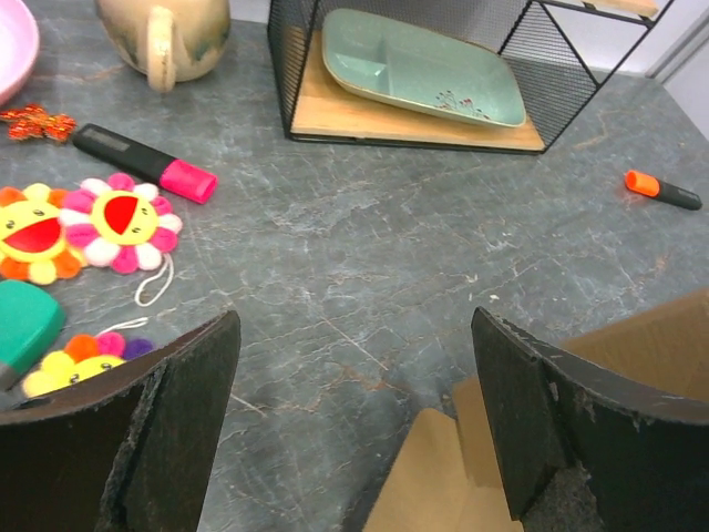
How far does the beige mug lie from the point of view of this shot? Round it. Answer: It's about 31 centimetres away.
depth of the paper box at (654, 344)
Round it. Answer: 17 centimetres from the camera.
